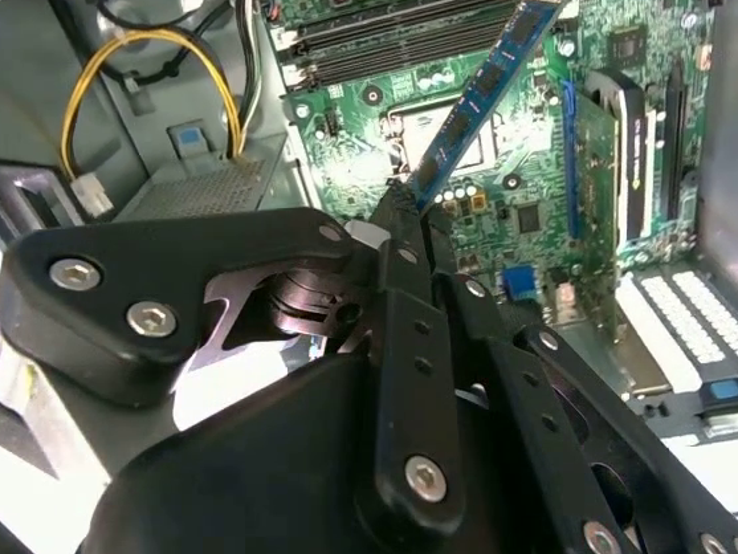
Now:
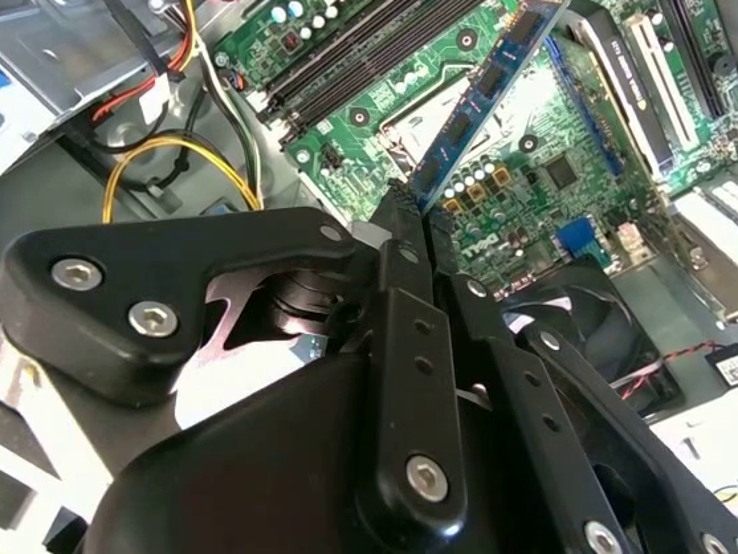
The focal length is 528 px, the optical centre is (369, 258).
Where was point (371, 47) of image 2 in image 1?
[412, 34]
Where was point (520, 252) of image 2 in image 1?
hidden
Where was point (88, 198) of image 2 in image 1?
[57, 66]
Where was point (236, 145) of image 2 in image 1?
[240, 72]
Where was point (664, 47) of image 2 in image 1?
[656, 142]
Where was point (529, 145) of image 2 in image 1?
[512, 183]
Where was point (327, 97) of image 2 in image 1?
[351, 64]
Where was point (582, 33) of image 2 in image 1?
[612, 102]
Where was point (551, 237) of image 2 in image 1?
[496, 274]
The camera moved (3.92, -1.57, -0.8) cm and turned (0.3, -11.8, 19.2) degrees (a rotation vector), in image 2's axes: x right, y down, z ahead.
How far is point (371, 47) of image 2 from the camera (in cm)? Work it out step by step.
Same point in image 1: (412, 34)
Lens distortion: small
Without the rotation = (412, 34) rotated by (-0.3, 11.8, -19.2) degrees = (444, 12)
Parallax in x = 444 - 371 = 73 px
Pixels from centre = 444 - 369 = 75 px
Depth = (focal length · move right - pixels from centre · move ahead) / parallax = (528 · 3.92 - 75 · (-0.8)) / 73 = (2069.76 - (-60)) / 73 = 2129.76 / 73 = 29.2 cm
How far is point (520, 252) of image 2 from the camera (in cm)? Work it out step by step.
Same point in image 1: hidden, so can't triangulate
Estimated depth ≈ 36.4 cm
